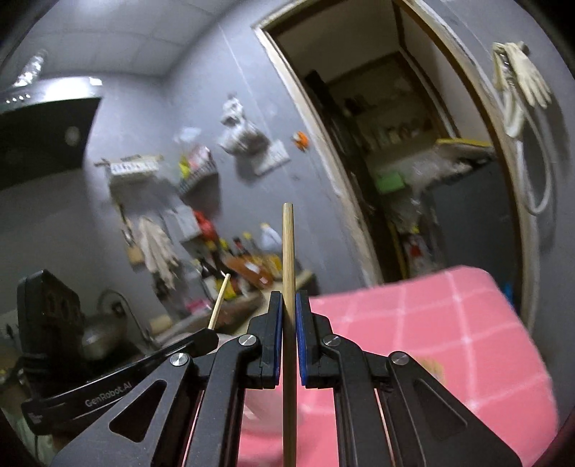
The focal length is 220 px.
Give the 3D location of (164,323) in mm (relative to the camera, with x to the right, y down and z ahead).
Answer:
(-510, 353, 782)

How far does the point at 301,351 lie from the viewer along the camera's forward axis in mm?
82

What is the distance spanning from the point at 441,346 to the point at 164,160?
135.7 centimetres

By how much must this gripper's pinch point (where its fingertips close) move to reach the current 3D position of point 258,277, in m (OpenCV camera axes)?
(-0.108, 0.114, 0.754)

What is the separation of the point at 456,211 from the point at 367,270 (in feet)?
1.94

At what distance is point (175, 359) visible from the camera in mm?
67

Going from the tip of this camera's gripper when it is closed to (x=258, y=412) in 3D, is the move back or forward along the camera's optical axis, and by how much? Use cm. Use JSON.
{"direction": "forward", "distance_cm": 6.7}

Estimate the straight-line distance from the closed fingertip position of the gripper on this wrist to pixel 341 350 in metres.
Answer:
0.06

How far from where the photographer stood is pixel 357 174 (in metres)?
1.43

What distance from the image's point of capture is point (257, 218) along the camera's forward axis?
1.00 metres

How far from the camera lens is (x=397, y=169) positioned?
5.800ft

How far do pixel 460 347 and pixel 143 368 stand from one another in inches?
13.16

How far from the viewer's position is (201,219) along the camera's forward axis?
1.10m

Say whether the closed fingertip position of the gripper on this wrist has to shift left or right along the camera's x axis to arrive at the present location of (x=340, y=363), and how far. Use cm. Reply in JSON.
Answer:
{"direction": "right", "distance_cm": 1.9}

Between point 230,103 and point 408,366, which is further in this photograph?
point 230,103

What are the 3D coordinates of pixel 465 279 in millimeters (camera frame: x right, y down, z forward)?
(347, 77, 317)

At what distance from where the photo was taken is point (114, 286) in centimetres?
70.0

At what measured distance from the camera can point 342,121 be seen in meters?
1.47

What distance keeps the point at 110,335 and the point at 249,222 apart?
2.512 ft

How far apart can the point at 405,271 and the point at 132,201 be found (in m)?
1.97

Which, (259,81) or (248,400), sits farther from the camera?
(259,81)

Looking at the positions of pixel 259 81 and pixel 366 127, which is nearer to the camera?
pixel 259 81

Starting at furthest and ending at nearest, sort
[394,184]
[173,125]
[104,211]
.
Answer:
[394,184]
[173,125]
[104,211]

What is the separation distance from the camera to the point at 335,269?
88.0 centimetres

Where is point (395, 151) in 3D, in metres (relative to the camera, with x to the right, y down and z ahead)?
(1.002, -0.809, 1.716)

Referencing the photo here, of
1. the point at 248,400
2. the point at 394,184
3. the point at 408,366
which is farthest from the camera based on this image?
the point at 394,184

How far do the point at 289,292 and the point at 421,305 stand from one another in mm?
331
